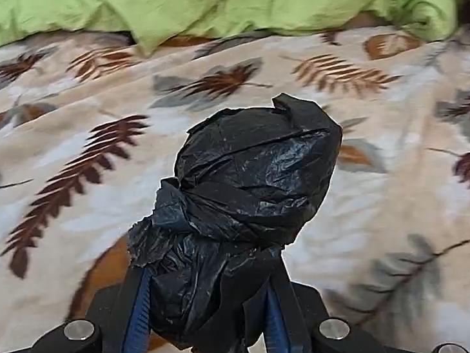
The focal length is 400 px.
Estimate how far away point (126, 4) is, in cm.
59.8
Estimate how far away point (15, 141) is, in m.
0.392
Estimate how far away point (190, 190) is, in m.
0.108
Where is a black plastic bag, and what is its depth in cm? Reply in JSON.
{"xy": [253, 171], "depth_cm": 10.6}
